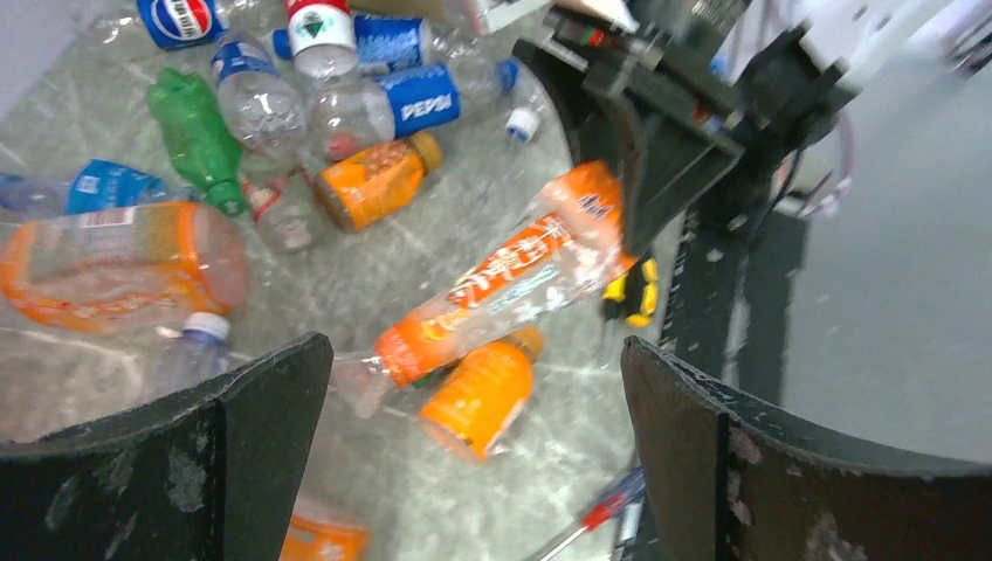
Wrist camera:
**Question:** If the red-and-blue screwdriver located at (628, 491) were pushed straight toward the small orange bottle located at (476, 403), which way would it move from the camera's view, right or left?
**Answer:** left

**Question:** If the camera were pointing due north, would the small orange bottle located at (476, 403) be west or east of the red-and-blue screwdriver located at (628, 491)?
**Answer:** west

